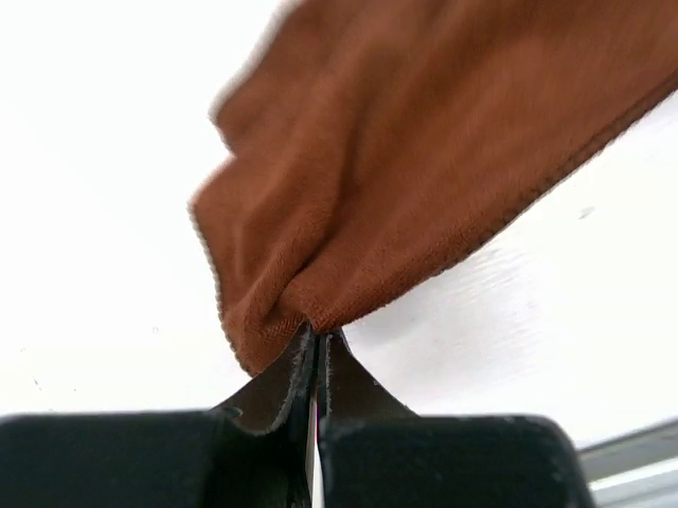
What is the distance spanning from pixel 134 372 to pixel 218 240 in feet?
0.35

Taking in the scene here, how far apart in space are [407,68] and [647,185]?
117mm

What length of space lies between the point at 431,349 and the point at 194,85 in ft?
0.58

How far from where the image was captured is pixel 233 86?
0.19m

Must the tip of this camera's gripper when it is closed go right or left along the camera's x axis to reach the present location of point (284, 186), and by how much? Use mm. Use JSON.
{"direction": "left", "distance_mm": 19}

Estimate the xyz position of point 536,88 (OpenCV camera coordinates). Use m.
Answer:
(0.076, -0.067, 0.162)

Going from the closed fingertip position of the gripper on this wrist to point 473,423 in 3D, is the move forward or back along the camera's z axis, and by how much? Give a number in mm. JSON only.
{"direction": "back", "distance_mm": 115}

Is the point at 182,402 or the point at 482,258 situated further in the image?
the point at 182,402

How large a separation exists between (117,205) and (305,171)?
11.2 centimetres

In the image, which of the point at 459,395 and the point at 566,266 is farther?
the point at 459,395

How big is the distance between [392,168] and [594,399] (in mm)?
153

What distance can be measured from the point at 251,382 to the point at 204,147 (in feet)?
0.49

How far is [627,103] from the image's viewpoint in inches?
6.17

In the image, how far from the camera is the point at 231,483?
38 millimetres

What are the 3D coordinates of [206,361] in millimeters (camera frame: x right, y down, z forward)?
(-79, 59, 233)

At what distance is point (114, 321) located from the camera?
9.30 inches

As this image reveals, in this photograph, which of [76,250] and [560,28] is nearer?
[560,28]

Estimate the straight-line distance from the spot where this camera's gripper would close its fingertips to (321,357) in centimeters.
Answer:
4.1

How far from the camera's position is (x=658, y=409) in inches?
7.89

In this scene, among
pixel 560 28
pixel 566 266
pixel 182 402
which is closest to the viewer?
pixel 560 28

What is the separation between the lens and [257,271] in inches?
7.73

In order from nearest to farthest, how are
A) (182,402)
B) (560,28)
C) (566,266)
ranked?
(560,28), (566,266), (182,402)

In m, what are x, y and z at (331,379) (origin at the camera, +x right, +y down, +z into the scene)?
(-0.003, 0.027, 0.091)

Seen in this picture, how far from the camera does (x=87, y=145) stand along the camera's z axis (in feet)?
0.70

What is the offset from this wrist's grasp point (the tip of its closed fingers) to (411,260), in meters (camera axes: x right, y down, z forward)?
(0.036, -0.023, 0.024)

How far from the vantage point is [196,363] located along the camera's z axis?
23.5 cm

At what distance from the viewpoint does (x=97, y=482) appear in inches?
1.18
